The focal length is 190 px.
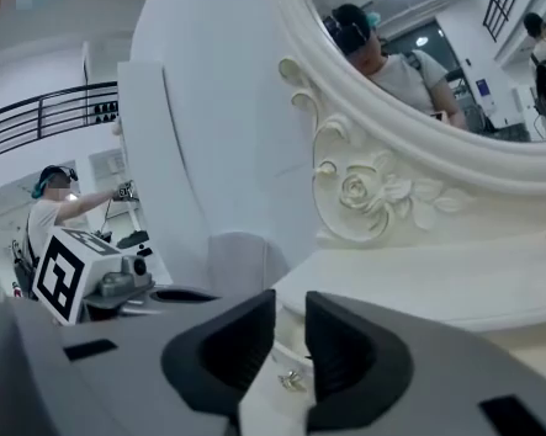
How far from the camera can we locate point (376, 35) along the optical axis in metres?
0.155

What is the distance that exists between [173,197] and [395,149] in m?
0.902

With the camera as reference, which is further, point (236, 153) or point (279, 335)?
point (236, 153)

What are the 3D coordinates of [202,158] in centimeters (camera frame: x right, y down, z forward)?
(-28.2, -23.2, 69.8)

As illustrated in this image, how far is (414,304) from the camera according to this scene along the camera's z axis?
0.131 m

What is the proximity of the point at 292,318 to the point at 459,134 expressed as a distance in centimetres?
29.7

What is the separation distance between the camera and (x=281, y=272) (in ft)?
1.706

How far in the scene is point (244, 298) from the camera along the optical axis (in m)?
0.099

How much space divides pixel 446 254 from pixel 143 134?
1117 millimetres

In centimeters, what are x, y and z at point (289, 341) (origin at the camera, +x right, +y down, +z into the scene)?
(1.8, 16.7, 22.8)

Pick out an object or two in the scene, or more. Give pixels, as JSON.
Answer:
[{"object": "ornate oval mirror", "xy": [452, 20]}, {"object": "small metal knob", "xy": [292, 376]}]

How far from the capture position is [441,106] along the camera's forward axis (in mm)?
138

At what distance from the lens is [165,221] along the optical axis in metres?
0.812

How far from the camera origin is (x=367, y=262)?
232 mm

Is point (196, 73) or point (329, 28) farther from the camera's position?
point (196, 73)

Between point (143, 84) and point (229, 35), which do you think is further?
point (143, 84)

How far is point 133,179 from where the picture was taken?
0.739 m

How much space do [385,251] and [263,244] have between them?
34.1cm
